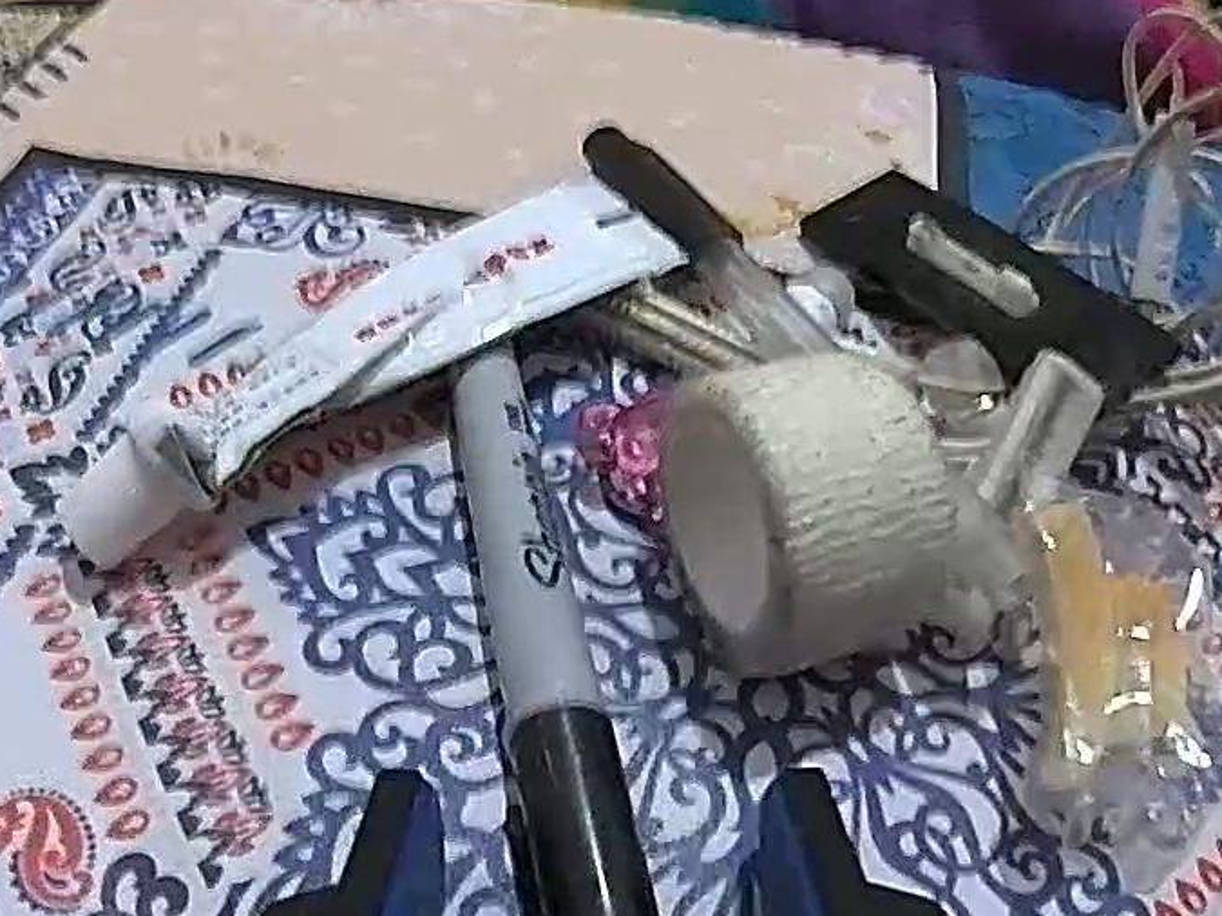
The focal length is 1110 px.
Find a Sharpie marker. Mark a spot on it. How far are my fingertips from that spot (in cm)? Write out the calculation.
Where the fingertips would meet: at (599, 814), depth ≈ 13.1 cm
Sharpie marker: at (574, 840), depth ≈ 11.8 cm
Forward = object depth − fingertip depth = 11.8 − 13.1 = -1.3 cm
Right of the fingertips ≈ -0.3 cm
Down from the fingertips ≈ 0.0 cm
Straight-line distance = √(forward² + right² + down²) = √((-1.3)² + (-0.3)² + 0.0²) = 1.3 cm
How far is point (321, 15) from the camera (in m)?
0.25
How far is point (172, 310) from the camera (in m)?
0.18
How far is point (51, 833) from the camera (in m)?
0.12
